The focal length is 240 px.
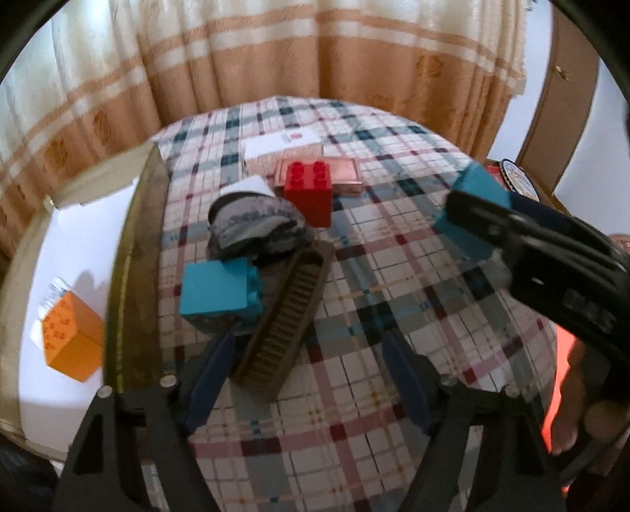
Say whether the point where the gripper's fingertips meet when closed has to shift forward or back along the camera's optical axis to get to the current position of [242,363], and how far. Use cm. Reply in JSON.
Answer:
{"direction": "back", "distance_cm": 1.8}

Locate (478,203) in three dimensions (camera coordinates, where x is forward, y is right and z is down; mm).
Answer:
(88, 79, -31)

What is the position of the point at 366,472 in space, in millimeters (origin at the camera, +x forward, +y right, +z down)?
(87, 29, 102)

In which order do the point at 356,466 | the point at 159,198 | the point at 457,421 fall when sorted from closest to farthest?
the point at 457,421 → the point at 356,466 → the point at 159,198

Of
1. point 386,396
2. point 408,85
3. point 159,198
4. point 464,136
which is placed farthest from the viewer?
point 464,136

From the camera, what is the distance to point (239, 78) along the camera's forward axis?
31.8cm

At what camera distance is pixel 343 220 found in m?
0.182

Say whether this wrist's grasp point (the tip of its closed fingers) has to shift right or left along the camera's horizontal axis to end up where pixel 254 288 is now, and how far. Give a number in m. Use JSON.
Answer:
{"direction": "left", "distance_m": 0.028}

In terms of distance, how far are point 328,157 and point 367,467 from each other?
232 mm

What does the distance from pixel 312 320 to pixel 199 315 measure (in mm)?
64

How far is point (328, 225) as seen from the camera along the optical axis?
176mm

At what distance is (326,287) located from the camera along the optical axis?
0.496 ft

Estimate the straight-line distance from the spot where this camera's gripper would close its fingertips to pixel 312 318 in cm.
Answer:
1.2

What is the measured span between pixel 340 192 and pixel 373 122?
16.7 cm

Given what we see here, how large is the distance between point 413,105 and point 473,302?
24.63 inches

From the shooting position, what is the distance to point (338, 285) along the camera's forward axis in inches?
5.97

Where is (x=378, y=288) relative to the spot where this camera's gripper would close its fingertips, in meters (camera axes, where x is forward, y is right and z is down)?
(0.018, 0.045, -0.023)

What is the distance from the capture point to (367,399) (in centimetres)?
11.1

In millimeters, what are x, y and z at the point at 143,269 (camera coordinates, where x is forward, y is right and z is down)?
(134, -110, 0)

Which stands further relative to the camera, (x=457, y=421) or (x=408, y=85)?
(x=408, y=85)

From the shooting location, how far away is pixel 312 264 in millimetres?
149

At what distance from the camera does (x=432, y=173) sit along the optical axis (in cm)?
20.9

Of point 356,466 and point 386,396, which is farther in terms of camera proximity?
point 386,396

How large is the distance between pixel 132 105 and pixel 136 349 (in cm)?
49.6

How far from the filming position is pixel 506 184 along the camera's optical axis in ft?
2.032

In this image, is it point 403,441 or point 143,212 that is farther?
point 143,212

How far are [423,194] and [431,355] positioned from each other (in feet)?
0.467
